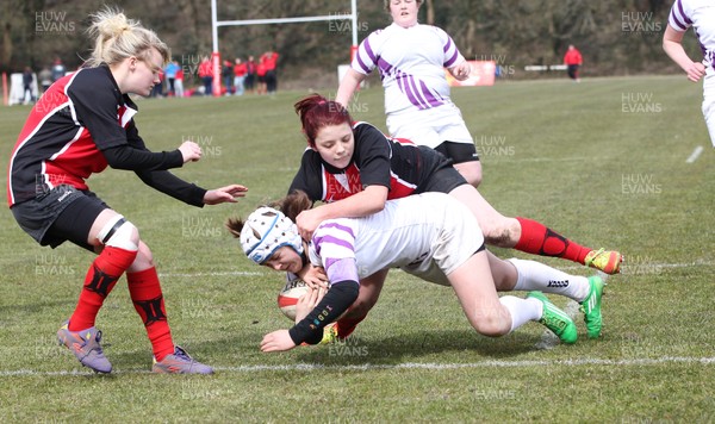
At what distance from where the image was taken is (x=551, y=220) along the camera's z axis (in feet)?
68.1

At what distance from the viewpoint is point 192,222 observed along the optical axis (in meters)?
22.3

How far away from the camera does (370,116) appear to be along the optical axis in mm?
52812

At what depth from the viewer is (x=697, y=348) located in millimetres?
10797

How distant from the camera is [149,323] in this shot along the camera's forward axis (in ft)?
35.9

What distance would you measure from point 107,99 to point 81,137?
0.33 metres

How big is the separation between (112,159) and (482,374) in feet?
6.57

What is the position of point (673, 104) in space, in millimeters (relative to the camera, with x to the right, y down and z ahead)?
(8194, -2793, 57031)

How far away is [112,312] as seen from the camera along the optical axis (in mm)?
14172

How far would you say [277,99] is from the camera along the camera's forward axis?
79.2 metres

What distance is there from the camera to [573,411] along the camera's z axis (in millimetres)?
8852

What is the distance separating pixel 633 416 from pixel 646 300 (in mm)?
5009

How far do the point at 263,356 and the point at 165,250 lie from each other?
7750 millimetres

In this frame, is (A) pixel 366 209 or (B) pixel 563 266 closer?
(A) pixel 366 209

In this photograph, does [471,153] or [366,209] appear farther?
[471,153]

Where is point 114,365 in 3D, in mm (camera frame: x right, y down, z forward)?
(-1246, 787, 11312)

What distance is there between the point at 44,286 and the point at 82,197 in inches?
226

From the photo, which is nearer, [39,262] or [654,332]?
[654,332]

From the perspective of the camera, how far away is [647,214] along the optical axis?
835 inches

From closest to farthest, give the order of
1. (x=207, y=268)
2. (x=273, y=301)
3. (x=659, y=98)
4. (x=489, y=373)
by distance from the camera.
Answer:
(x=489, y=373), (x=273, y=301), (x=207, y=268), (x=659, y=98)

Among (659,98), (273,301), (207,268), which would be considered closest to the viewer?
(273,301)

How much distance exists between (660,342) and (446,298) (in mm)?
3492

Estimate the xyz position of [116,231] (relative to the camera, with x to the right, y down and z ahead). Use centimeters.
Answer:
(-114, 9, 1040)
